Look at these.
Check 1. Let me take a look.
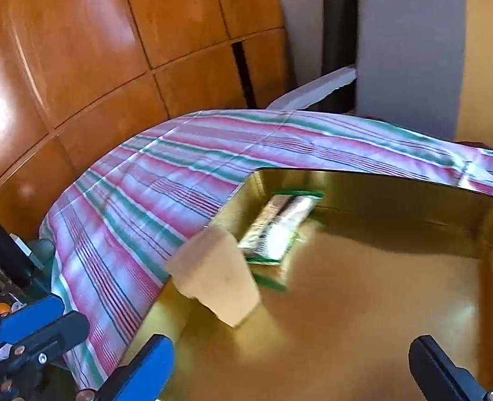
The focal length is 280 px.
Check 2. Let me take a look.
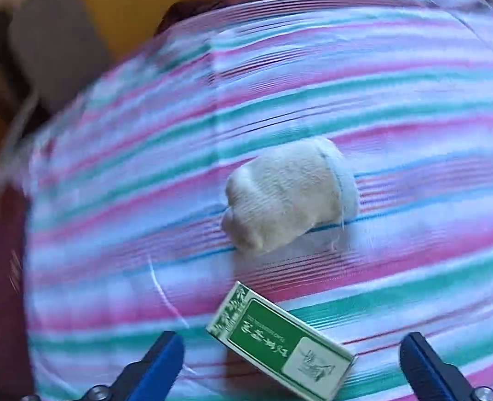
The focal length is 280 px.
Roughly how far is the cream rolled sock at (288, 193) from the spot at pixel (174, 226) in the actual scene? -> Roughly 10.2 cm.
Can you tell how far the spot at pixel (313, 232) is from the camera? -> Somewhere near 17.2 cm.
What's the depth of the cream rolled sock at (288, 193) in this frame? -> Depth: 14.8 cm.
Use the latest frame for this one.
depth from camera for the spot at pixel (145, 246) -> 21.2 cm.
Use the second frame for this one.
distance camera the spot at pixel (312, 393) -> That's 10.2 cm.
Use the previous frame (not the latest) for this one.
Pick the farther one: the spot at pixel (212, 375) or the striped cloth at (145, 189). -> The striped cloth at (145, 189) lies farther out.
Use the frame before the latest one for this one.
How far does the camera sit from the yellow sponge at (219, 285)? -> I'd say 21.3 cm.
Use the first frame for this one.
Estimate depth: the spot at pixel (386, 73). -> It's roughly 81.0 cm from the lens.
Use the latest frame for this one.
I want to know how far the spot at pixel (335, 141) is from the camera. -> About 20.2 cm.
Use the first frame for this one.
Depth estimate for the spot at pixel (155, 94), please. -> That's 94.2 cm.
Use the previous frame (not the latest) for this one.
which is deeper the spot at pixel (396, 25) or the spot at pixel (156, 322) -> The spot at pixel (396, 25) is the farther one.
